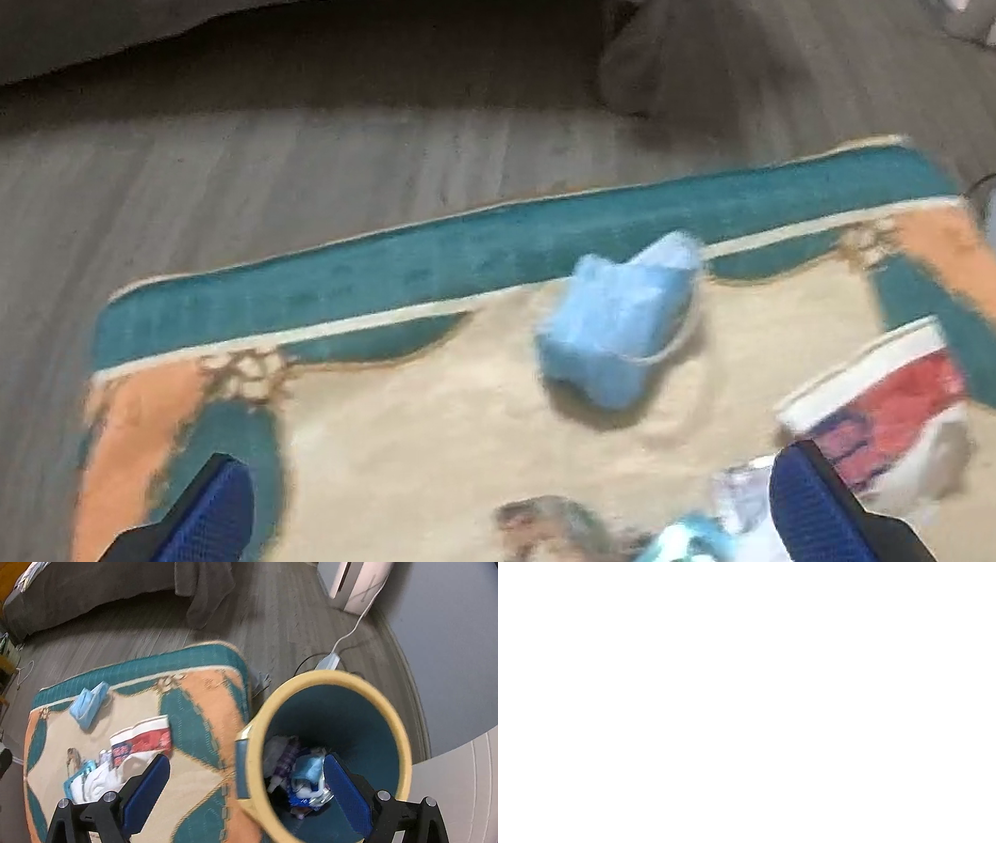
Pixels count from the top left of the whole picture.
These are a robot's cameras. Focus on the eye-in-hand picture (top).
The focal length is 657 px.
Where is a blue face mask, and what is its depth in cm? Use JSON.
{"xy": [617, 329], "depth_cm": 27.5}
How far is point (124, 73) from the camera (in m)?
0.888
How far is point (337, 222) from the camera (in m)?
0.677
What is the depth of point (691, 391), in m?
0.288
